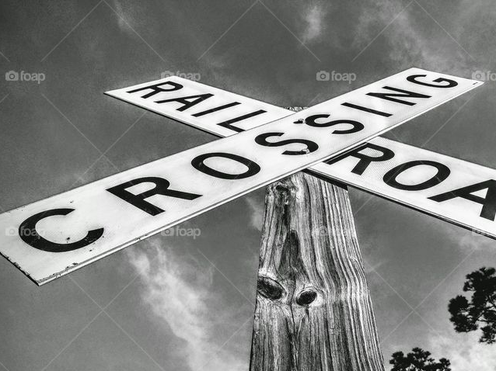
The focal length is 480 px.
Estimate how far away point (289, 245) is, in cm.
80.3
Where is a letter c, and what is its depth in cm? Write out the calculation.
Position in the image: (52, 246)
Opposite edges: (18, 229), (100, 237)
Size in the image = √((100 − 18)² + (237 − 229)²) = 82 px
Physical size ≈ 13.7 cm
Distance = focal length × physical size / size in the image = 480 × 13.7 / 82 = 80.2 cm
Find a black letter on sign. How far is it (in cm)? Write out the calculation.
Position in the image: (148, 193)
Opposite edges: (106, 189), (200, 195)
Size in the image = √((200 − 106)² + (195 − 189)²) = 94 px
Physical size ≈ 17.9 cm
Distance = focal length × physical size / size in the image = 480 × 17.9 / 94 = 91.4 cm
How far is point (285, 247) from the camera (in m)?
0.798
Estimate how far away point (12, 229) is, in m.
0.810
